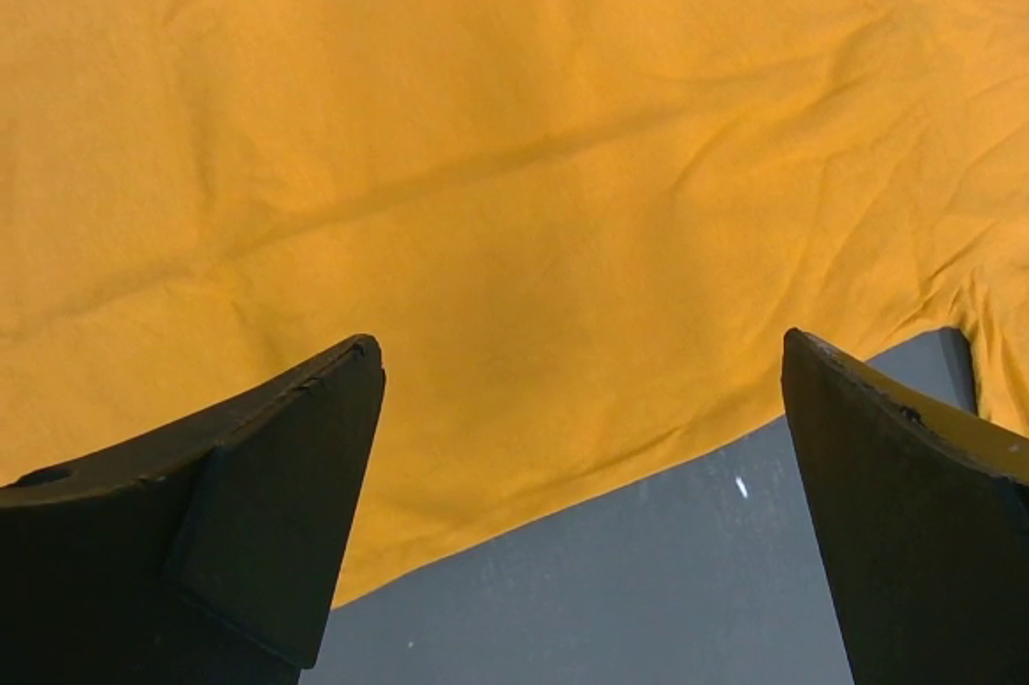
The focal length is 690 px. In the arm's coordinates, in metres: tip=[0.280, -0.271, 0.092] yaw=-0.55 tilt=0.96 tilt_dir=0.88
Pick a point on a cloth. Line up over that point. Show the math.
Cloth: pixel (570, 119)
Where the gripper would land: (535, 338)
Error right in the image ≈ 0.011 m
Error up in the image ≈ 0.071 m
Image right, in the arm's axes = (cos(yaw), sin(yaw)) = (cos(-0.55), sin(-0.55)) = (0.853, -0.523)
Image up, in the arm's axes = (-sin(yaw), cos(yaw)) = (0.523, 0.853)
Move = error right * image right + error up * image up = 0.011 * (0.853, -0.523) + 0.071 * (0.523, 0.853) = (0.047, 0.055) m
Goal = tip + move = (0.280, -0.271) + (0.047, 0.055) = (0.327, -0.216) m
Length of the move = sqrt(0.047^2 + 0.055^2) = 0.072 m
Lined up before the move (within 0.02 m)? 0.072 >= 0.02, so no
